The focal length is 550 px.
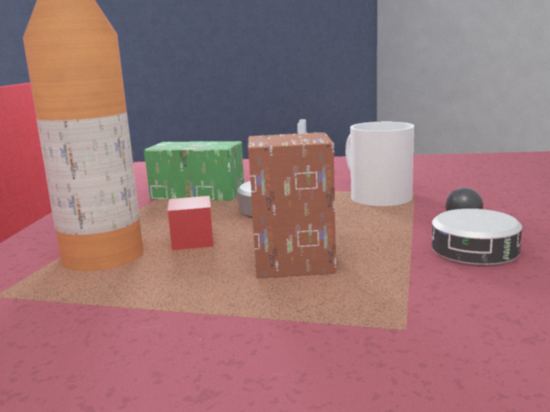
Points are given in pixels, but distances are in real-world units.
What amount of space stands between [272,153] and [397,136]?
0.276 m

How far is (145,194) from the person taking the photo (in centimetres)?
86.4

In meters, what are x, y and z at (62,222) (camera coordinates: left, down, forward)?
(0.215, 0.017, 0.563)

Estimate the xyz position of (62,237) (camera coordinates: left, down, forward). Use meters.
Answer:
(0.219, 0.032, 0.570)

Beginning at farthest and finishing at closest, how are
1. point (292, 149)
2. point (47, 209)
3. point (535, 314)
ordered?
point (47, 209)
point (292, 149)
point (535, 314)

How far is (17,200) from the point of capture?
975mm

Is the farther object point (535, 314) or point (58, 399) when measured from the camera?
point (535, 314)

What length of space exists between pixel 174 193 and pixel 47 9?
1.165 ft

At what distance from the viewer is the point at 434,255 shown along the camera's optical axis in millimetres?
568

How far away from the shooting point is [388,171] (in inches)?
28.72

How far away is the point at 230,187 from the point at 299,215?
0.977 feet

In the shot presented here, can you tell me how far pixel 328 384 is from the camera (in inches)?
14.25

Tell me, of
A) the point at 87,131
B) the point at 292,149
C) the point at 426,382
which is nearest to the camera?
the point at 426,382

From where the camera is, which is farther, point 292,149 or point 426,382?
point 292,149

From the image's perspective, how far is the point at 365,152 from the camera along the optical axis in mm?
733

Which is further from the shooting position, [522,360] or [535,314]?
[535,314]

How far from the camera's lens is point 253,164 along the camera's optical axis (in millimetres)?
500

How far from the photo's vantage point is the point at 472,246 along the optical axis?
1.727 ft

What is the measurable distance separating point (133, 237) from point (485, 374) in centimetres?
37.5

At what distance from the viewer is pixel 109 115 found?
0.544 metres

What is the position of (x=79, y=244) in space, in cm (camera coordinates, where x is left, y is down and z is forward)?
(19.9, 3.9, 56.3)

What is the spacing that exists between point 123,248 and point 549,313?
0.403 m

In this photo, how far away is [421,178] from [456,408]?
58.1cm
